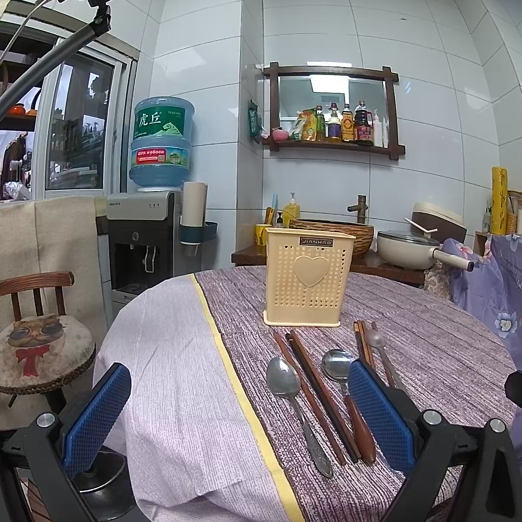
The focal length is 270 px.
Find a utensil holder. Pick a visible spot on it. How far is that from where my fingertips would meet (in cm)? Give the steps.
Where the fingertips would meet: pixel (238, 355), depth ≈ 13.1 cm
Utensil holder: pixel (309, 278), depth ≈ 41.2 cm
Forward = object depth - fingertip depth = 41.2 - 13.1 = 28.1 cm
Right of the fingertips ≈ 11.1 cm
Down from the fingertips ≈ -4.6 cm
Total distance = √(forward² + right² + down²) = √(28.1² + 11.1² + (-4.6)²) = 30.6 cm
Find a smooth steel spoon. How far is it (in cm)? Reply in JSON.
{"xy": [288, 395], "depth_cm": 26.7}
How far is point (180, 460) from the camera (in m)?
0.181
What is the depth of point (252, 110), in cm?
107.3
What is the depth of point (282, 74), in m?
1.178
